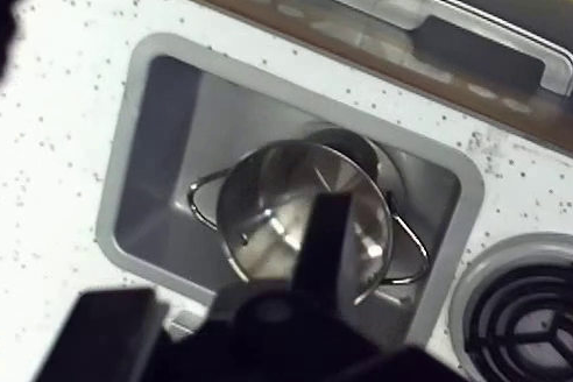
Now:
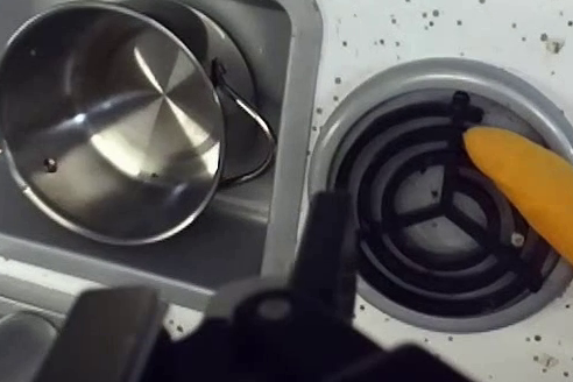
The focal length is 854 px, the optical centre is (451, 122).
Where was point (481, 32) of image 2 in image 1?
out of view
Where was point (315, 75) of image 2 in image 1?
[470, 227]
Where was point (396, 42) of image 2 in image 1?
[536, 218]
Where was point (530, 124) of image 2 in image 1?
out of view
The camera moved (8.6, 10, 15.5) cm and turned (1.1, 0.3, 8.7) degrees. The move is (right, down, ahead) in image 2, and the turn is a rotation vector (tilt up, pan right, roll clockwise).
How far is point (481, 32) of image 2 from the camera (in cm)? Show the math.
In image 1: out of view, so can't triangulate
Depth ≈ 38.3 cm
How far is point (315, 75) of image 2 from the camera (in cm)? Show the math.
In image 1: (470, 227)
Lens distortion: small
With the camera's turn undone = (470, 227) rotated by (-1.1, -0.3, -8.7) degrees = (483, 240)
Shift in x = 483 - 315 = 168 px
Pixels from centre = 483 - 451 = 32 px
Depth = (focal length * move right - pixels from centre * move ahead) / shift = (854 * 8.6 - 32 * 15.5) / 168 = (7344.4 - 496) / 168 = 6848.4 / 168 = 40.8 cm
